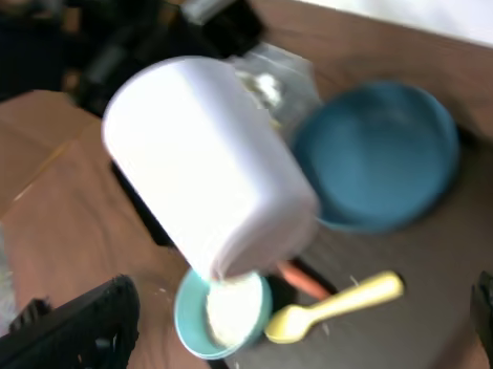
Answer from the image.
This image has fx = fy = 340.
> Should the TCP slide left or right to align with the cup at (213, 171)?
Left.
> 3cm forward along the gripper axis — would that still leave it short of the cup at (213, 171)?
Yes.
